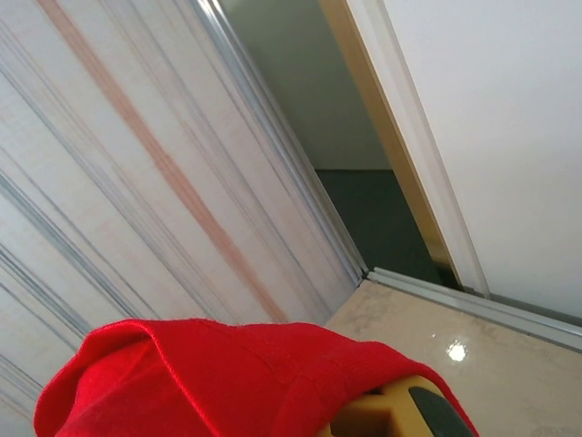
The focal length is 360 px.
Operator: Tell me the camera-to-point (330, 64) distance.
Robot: 273.2cm
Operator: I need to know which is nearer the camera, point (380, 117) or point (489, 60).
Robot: point (489, 60)
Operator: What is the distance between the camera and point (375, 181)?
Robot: 305.2cm
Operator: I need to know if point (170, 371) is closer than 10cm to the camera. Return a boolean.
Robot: true
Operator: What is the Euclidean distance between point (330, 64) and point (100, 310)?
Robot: 255.8cm
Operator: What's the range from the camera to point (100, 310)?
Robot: 65.6cm
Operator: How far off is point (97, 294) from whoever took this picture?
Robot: 65.0cm
